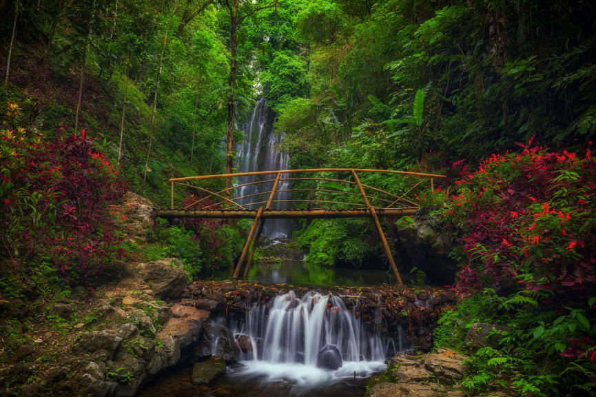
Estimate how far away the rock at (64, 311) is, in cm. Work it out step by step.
Edges: (52, 310), (74, 310)
Physical size: about 36.2 cm
Apparent size = 74 - 52 = 22 px
Focal length: about 290 px
Distance = focal length * physical size / apparent size = 290 * 36.2 / 22 = 477.2 cm
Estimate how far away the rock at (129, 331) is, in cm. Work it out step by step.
Edges: (118, 331), (138, 331)
Physical size: about 31.8 cm
Apparent size = 138 - 118 = 20 px
Distance = focal length * physical size / apparent size = 290 * 31.8 / 20 = 461.1 cm
